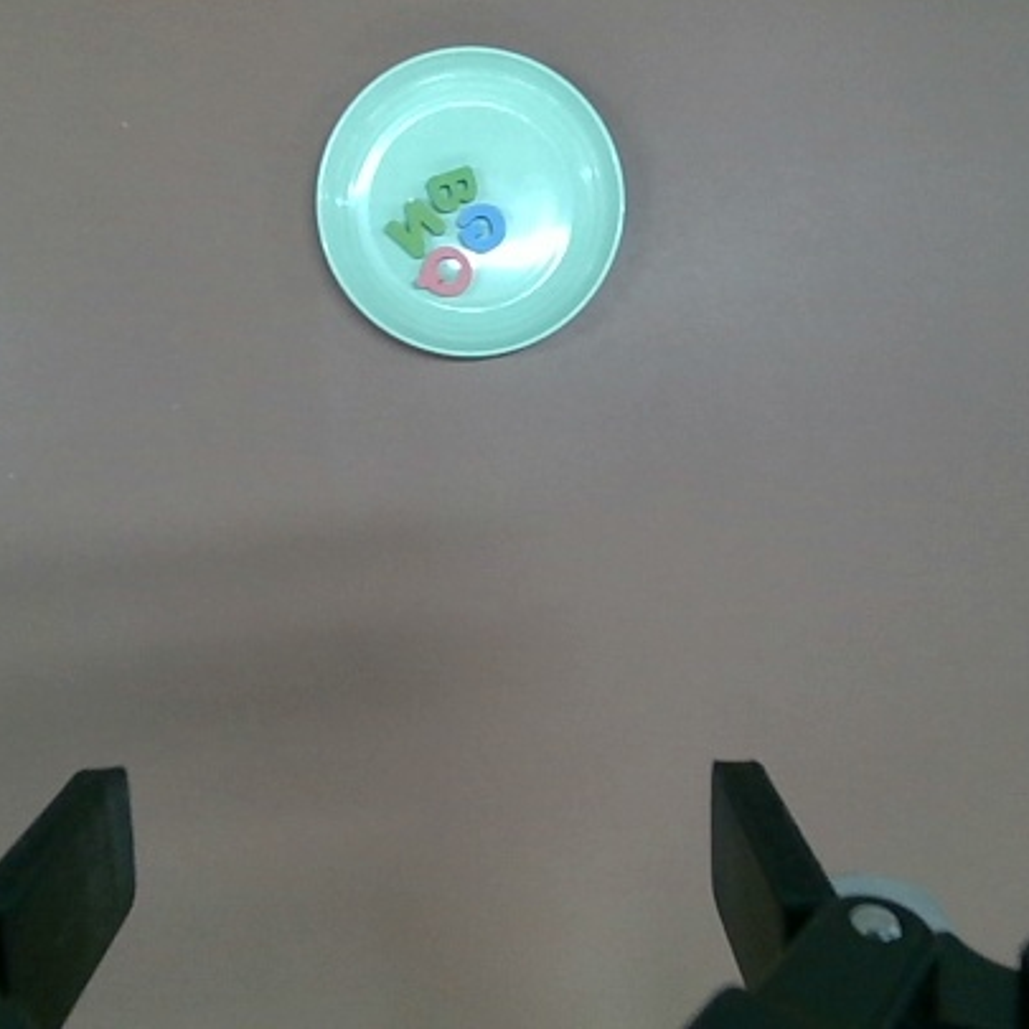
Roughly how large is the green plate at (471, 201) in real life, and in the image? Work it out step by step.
Physical size: about 19.9 cm
Opposite edges: (361, 310), (578, 93)
Apparent size = sqrt((578 - 361)^2 + (310 - 93)^2) = 307 px
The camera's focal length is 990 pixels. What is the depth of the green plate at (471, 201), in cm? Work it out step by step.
Depth = focal length * physical size / apparent size = 990 * 19.9 / 307 = 64.2 cm
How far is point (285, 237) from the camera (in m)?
0.658
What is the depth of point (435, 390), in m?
0.662
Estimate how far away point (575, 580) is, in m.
0.668
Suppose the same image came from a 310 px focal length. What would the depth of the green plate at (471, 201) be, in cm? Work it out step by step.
Depth = focal length * physical size / apparent size = 310 * 19.9 / 307 = 20.1 cm
